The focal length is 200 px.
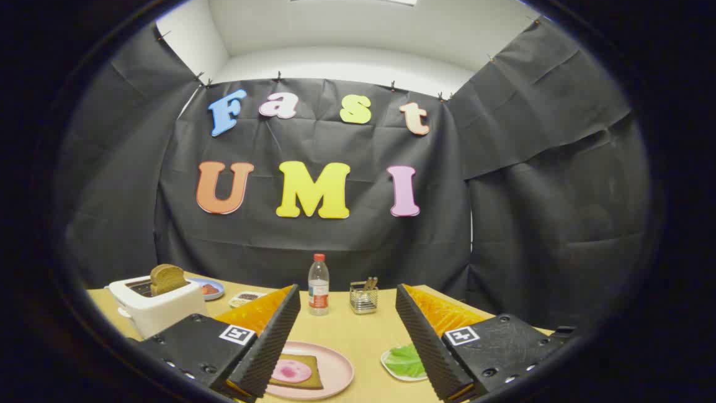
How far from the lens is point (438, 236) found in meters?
1.033

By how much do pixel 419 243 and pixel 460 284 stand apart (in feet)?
1.362

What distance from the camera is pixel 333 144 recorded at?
41.01 inches

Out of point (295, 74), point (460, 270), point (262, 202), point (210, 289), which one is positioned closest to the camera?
point (210, 289)

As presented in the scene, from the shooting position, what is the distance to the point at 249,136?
0.929 m

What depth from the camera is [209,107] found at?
871 millimetres

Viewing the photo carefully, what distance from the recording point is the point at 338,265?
0.911 meters

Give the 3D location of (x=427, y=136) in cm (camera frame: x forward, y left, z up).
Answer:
(116.2, -44.7, 47.6)

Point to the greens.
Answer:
(406,361)

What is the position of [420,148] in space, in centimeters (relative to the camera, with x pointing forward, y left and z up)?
(113.2, -38.2, 36.5)

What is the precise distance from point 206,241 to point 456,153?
154.8 centimetres

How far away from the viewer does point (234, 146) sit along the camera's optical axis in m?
0.895

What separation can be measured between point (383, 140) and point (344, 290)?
0.965 meters

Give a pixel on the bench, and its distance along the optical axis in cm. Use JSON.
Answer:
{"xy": [358, 334], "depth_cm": 39.6}

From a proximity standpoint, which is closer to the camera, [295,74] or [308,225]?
[308,225]

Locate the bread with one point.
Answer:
(313, 378)

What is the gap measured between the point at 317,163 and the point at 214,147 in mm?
620

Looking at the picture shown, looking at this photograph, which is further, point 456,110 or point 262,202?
point 456,110

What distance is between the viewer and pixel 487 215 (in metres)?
0.931

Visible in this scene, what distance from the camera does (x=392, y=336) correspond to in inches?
14.79
